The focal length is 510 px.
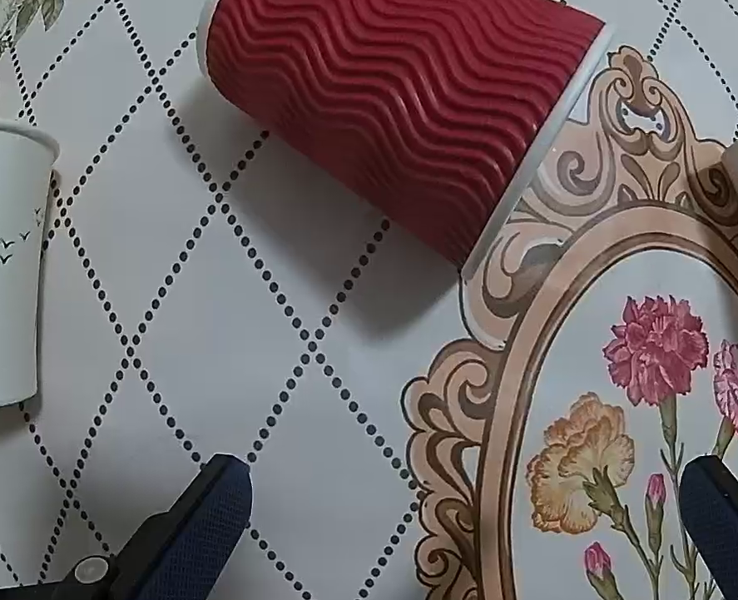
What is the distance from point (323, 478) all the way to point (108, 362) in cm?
9.1

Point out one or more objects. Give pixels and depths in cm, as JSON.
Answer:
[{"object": "red ripple cup", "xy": [399, 81], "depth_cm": 11.3}]

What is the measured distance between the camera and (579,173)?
0.189 metres

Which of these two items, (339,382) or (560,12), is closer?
(560,12)

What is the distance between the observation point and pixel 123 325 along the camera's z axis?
177 mm

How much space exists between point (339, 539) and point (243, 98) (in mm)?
150

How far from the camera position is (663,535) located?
0.172 metres

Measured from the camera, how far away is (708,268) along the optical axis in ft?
0.609

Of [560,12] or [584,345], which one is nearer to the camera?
[560,12]

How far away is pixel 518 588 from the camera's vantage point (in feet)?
0.552

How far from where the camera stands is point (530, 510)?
17.3 centimetres

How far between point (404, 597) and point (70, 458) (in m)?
0.138

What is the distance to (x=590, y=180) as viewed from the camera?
188mm

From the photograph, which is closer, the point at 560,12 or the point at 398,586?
the point at 560,12

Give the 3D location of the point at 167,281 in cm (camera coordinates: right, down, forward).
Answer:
(-7.5, -0.7, 17.9)

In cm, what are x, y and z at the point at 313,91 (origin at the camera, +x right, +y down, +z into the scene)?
(-1.6, -5.4, 12.6)

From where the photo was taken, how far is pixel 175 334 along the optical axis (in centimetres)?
17.7

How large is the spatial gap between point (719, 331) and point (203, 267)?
0.211 metres
